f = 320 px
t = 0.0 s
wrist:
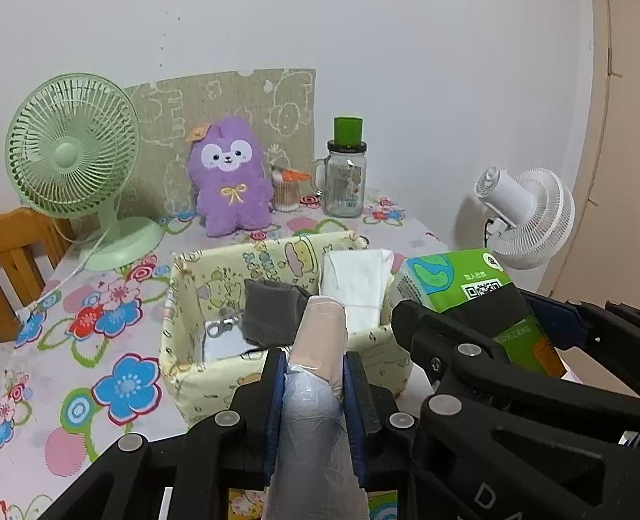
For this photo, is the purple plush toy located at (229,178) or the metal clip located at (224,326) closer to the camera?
The metal clip sits closer.
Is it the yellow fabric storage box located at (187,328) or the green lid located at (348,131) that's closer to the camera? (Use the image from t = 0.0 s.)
That would be the yellow fabric storage box.
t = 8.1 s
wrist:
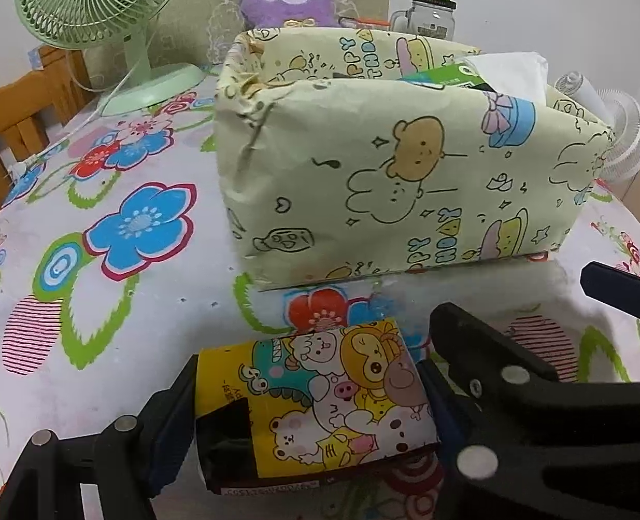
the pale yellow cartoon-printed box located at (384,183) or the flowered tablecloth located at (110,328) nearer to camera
Looks like the pale yellow cartoon-printed box.
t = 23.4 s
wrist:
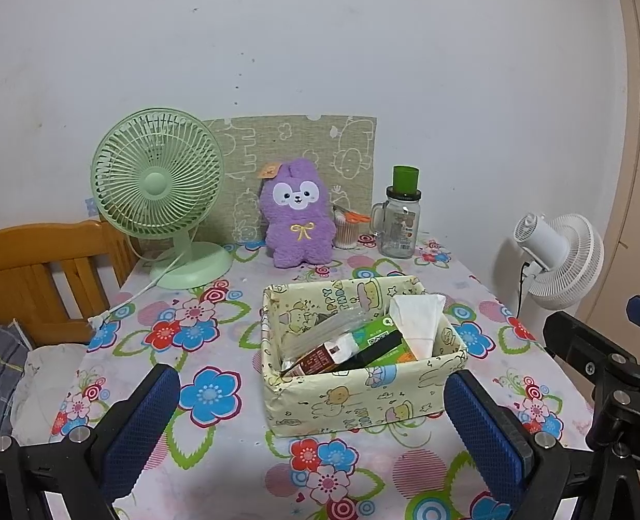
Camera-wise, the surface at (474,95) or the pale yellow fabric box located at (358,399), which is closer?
The pale yellow fabric box located at (358,399) is closer to the camera.
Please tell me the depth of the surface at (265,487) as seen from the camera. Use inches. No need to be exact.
Looks like 10 in.
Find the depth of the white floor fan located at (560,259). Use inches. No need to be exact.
About 27 in from the camera.
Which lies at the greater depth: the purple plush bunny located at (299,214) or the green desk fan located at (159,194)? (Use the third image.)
That's the purple plush bunny.
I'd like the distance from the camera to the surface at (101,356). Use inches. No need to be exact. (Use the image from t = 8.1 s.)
5 in from the camera.
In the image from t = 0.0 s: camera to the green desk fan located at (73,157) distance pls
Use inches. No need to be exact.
I'd say 12 in.
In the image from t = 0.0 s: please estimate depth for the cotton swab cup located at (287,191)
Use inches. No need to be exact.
The depth is 24 in.
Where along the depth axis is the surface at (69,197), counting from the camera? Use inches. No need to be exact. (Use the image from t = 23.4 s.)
Close to 23 in.
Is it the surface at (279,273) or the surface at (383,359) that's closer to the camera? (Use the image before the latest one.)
The nearer one is the surface at (383,359).
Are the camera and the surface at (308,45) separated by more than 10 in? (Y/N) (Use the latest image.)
Y
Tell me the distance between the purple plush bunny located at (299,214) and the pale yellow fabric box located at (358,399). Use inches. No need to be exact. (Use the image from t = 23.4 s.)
It comes to 16 in.
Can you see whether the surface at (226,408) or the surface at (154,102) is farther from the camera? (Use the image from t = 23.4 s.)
Farther: the surface at (154,102)
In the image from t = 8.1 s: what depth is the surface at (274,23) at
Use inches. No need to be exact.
Maybe 14 in.
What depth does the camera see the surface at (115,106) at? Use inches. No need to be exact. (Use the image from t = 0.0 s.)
About 13 in from the camera.
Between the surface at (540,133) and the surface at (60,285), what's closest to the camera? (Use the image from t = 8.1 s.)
The surface at (540,133), I think.
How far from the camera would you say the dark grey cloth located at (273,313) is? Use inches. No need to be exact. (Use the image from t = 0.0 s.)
It's 12 in away.
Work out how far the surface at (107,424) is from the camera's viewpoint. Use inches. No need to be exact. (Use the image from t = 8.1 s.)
Around 4 in.
